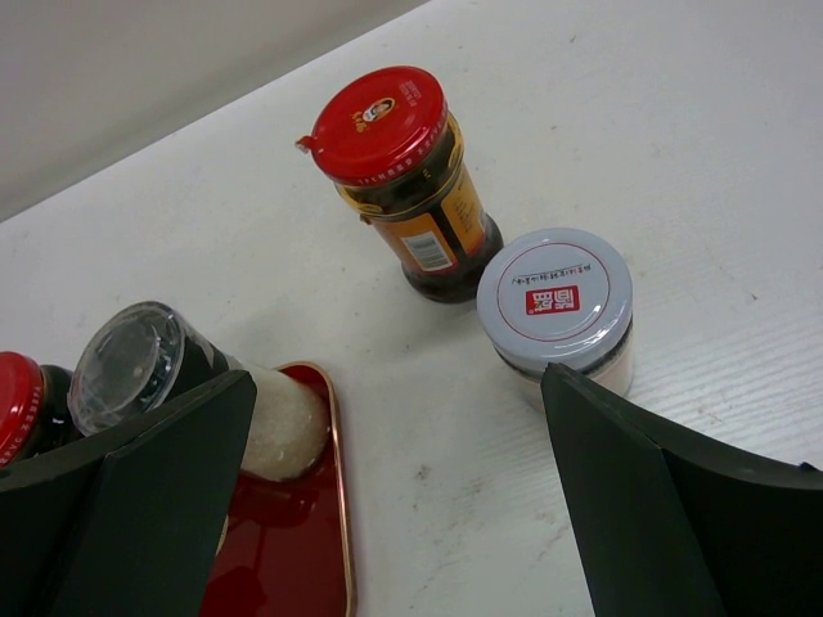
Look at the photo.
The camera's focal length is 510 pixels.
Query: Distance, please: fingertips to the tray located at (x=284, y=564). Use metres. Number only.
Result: 0.202
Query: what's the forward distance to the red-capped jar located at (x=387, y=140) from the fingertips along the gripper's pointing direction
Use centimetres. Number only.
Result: 11.5
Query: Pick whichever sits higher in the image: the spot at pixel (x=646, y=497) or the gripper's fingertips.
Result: the gripper's fingertips
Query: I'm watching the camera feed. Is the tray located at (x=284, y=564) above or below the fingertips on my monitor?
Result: below
